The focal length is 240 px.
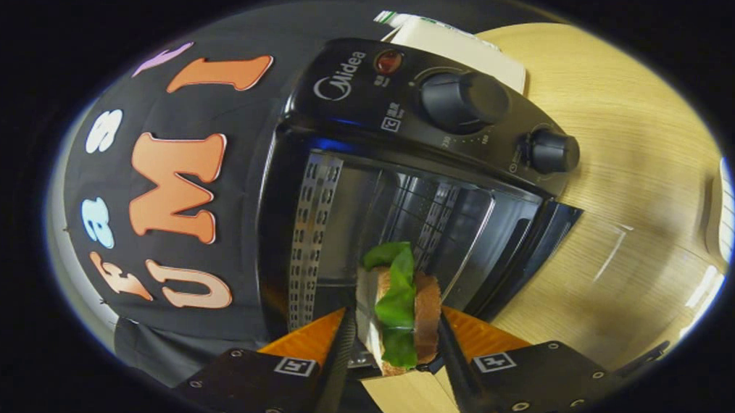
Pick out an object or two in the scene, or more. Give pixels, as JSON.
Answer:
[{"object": "black toaster oven", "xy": [384, 176]}, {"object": "white box", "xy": [457, 42]}, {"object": "pale wood-grain desk", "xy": [638, 176]}]

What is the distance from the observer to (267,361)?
0.068m

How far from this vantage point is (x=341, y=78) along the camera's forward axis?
0.076 meters

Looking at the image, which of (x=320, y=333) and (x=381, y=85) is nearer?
(x=381, y=85)

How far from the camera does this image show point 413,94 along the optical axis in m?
0.085

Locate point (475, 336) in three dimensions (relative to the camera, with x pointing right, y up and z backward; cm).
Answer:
(5.1, -7.0, -8.8)

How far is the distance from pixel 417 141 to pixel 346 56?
0.050 m

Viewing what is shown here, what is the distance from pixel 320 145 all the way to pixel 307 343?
103mm

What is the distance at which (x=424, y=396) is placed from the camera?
209 millimetres

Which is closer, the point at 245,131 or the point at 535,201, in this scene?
the point at 535,201

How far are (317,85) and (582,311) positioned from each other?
0.690 ft

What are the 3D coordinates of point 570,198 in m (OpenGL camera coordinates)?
(0.150, 0.012, -0.129)

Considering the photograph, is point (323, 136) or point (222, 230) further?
point (222, 230)

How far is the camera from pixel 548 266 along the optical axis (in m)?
0.136

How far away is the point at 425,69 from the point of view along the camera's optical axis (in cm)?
8.3

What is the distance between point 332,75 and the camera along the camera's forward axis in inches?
2.94

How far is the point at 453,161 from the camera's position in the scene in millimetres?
103

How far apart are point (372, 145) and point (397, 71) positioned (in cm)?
3.8
